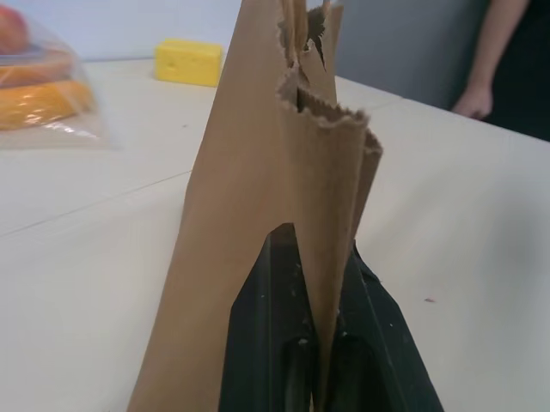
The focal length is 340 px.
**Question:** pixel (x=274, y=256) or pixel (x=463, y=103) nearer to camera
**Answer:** pixel (x=274, y=256)

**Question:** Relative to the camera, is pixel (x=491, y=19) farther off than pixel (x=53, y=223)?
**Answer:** yes

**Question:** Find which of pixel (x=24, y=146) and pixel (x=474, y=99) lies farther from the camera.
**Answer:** pixel (x=474, y=99)

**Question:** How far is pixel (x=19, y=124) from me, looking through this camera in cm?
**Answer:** 31.4 cm

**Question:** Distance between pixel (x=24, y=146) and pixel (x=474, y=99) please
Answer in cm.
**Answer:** 93.5 cm

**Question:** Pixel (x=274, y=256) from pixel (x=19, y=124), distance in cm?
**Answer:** 35.3 cm

